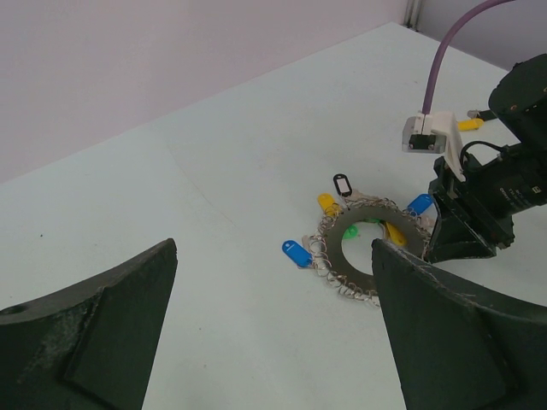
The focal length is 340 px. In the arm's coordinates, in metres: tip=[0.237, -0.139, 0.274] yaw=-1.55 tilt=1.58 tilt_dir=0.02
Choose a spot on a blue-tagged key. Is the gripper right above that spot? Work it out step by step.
Blue-tagged key: pixel (299, 255)
Spot straight below the gripper: (296, 383)
Offset right in the picture ≈ 0.010 m
Offset up in the picture ≈ 0.153 m
Picture right, in the arm's axes = (cos(yaw), sin(yaw)) = (cos(-1.55), sin(-1.55)) = (0.021, -1.000)
Picture up, in the arm's axes = (-sin(yaw), cos(yaw)) = (1.000, 0.021)
Move = offset right · picture right + offset up · picture up = 0.010 · (0.021, -1.000) + 0.153 · (1.000, 0.021) = (0.153, -0.007) m
New position = tip + move = (0.237, -0.139) + (0.153, -0.007) = (0.390, -0.146) m
Distance to move = √(0.153² + (-0.007)²) = 0.153 m
Lined up (within 0.02 m)? 0.153 ≥ 0.02, so no
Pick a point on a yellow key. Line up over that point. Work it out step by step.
Yellow key: pixel (394, 232)
Spot straight below the gripper: (296, 383)
Offset right in the picture ≈ 0.143 m
Offset up in the picture ≈ 0.186 m
Picture right, in the arm's axes = (cos(yaw), sin(yaw)) = (cos(-1.55), sin(-1.55)) = (0.021, -1.000)
Picture up, in the arm's axes = (-sin(yaw), cos(yaw)) = (1.000, 0.021)
Move = offset right · picture right + offset up · picture up = 0.143 · (0.021, -1.000) + 0.186 · (1.000, 0.021) = (0.189, -0.139) m
New position = tip + move = (0.237, -0.139) + (0.189, -0.139) = (0.426, -0.278) m
Distance to move = √(0.189² + (-0.139)²) = 0.235 m
Lined up already (within 0.02 m)? 0.235 ≥ 0.02, so no
